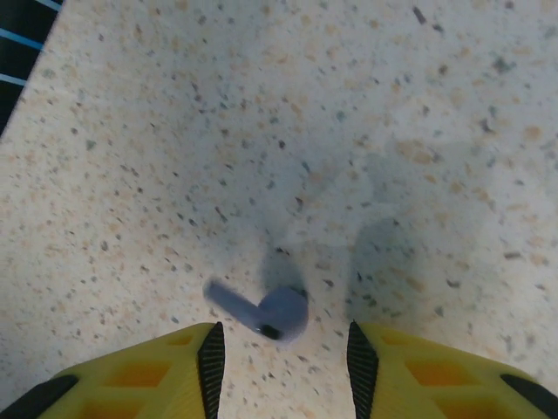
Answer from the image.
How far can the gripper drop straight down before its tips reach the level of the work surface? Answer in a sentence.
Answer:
The tips are 1.5 cm up.
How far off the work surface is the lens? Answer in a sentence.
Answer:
It's 9.9 cm up.
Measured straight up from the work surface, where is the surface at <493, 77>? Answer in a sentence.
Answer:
It's 0.0 cm up.
